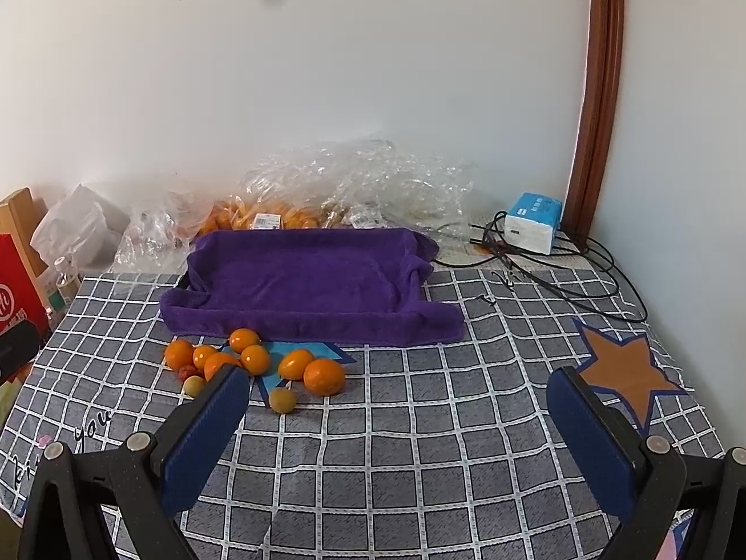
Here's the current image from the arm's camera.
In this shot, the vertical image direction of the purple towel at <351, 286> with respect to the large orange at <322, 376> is up.
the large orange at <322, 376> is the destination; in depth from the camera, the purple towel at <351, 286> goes closer
